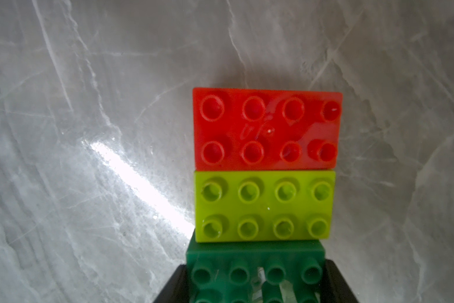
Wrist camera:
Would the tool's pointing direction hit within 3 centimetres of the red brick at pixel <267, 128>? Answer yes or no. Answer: No.
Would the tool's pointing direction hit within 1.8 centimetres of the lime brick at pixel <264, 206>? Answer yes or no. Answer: No.
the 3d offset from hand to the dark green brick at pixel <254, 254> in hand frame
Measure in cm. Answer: Should be 0.6 centimetres right, 1.5 centimetres up and 0.0 centimetres back.
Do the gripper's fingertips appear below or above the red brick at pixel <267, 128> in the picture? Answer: In the picture, the gripper's fingertips are below the red brick at pixel <267, 128>.
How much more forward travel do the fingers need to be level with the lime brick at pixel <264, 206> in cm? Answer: The lime brick at pixel <264, 206>: 0.9 centimetres.
